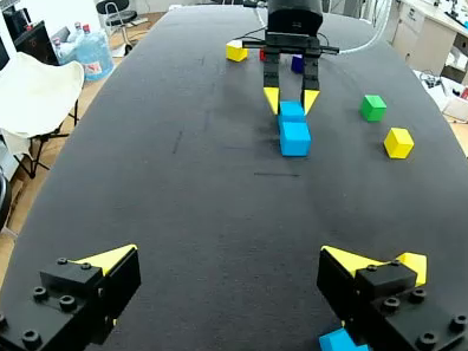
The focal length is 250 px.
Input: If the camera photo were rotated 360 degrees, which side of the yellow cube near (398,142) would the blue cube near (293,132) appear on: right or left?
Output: left
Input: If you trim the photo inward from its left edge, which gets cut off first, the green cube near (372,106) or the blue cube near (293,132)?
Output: the blue cube
